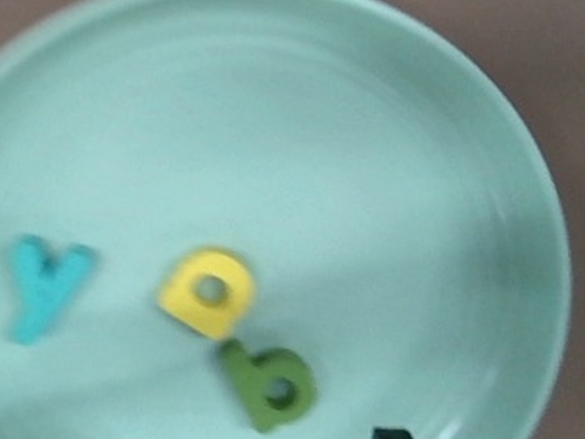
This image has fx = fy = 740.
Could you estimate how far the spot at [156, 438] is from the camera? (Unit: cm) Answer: Roughly 24.5cm from the viewpoint.
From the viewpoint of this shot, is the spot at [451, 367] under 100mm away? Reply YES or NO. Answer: NO.
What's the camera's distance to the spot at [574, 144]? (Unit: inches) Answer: The camera is 9.7in from the spot at [574, 144].
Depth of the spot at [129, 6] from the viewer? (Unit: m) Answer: About 0.183m.
